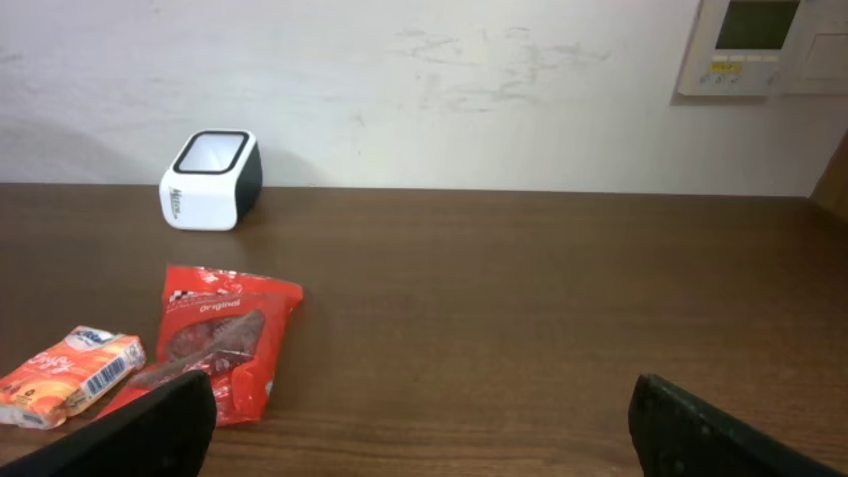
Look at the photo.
1. If the camera rolled a full turn around its lens axis, which side of the image would the orange pack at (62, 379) be on, right or left?
left
2. Suppose another picture is butted against this photo's left edge. Is the barcode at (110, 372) nearer that shared border than the opposite edge?
yes
3. Relative to the gripper in the camera image, which side does the barcode occupy, left or right?
left
4. In a 1x2 grid whose cells are indexed by decreasing x, which cell contains the orange pack, column 1 or column 0?
column 1
